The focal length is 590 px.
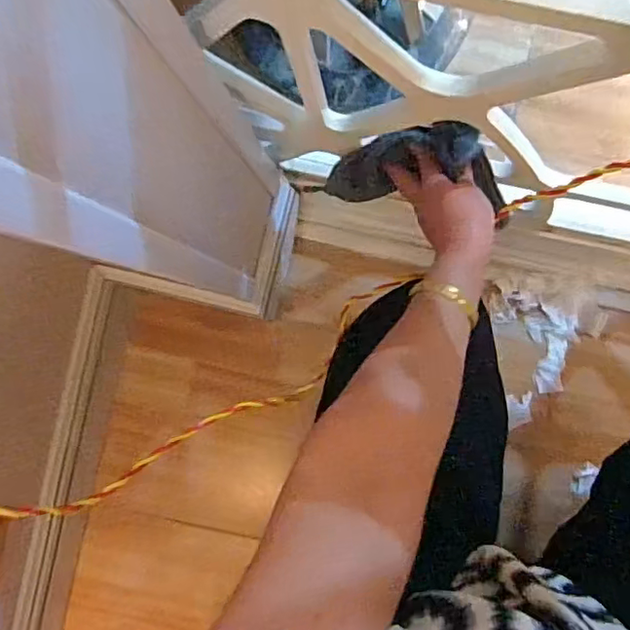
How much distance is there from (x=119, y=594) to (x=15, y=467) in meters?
0.24

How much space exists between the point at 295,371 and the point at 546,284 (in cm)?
35.5

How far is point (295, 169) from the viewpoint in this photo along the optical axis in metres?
0.74

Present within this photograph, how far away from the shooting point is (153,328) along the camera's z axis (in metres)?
0.79

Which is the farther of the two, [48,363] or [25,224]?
[48,363]

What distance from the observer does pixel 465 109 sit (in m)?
0.45

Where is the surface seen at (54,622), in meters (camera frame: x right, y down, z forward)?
(-0.344, 0.409, 0.783)

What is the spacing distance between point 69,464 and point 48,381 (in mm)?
115

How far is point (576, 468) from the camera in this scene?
0.76 metres

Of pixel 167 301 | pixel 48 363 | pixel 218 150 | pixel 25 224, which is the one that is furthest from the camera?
pixel 167 301

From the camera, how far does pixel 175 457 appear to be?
2.692 feet

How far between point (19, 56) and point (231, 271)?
366mm

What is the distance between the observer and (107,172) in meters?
0.36

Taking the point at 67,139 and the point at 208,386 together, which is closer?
the point at 67,139

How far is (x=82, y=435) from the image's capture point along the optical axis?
2.489 feet

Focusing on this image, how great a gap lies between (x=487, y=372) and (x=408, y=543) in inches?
10.40

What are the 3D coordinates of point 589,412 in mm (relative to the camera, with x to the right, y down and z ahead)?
(375, 132, 760)

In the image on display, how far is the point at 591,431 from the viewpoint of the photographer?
0.76 metres

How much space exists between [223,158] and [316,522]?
343 mm

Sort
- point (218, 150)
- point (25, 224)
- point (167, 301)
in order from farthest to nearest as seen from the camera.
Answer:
point (167, 301), point (218, 150), point (25, 224)

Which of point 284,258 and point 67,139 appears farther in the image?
point 284,258

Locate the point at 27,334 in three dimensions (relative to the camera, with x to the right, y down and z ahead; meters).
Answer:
(-0.314, 0.024, 0.687)

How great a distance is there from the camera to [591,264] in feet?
2.43
